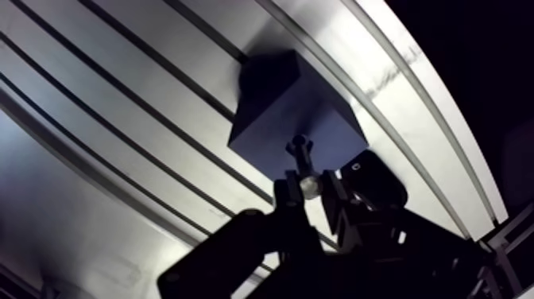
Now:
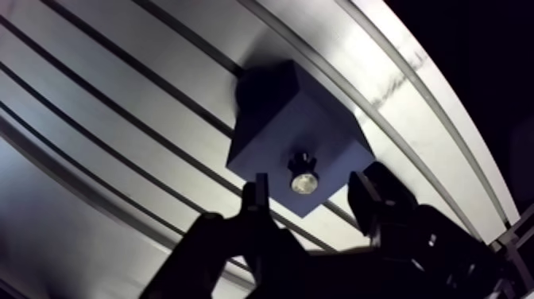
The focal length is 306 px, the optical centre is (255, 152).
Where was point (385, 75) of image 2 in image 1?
[380, 68]
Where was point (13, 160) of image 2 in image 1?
[15, 134]
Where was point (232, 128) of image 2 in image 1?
[233, 112]
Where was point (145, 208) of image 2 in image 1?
[142, 188]
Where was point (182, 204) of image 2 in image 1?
[178, 184]
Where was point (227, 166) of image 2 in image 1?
[228, 147]
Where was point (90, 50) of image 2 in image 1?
[99, 31]
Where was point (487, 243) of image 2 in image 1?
[475, 240]
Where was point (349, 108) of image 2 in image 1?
[344, 97]
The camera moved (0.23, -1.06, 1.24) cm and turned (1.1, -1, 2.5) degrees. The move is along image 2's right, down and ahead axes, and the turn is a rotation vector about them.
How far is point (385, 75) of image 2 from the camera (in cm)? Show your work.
In image 1: (380, 68)
Lens distortion: too large to triangulate
Depth ≈ 23.6 cm
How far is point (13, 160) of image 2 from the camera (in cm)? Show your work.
In image 1: (15, 134)
Lens distortion: too large to triangulate
Depth ≈ 29.4 cm
